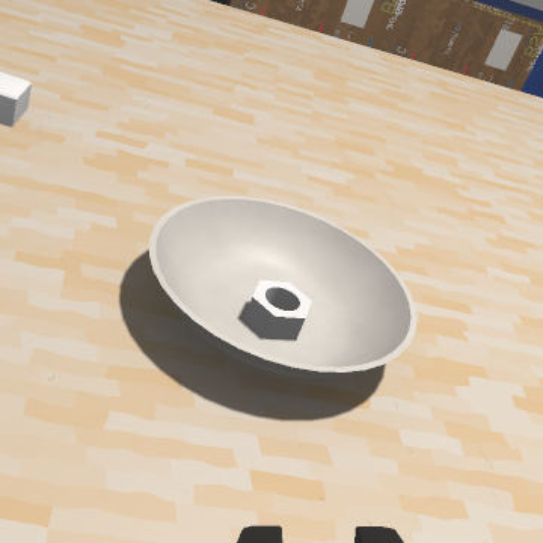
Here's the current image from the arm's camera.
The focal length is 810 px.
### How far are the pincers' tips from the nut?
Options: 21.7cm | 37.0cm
21.7cm

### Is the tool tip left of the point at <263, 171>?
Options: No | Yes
No

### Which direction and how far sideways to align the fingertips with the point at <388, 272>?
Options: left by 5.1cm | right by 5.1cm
right by 5.1cm

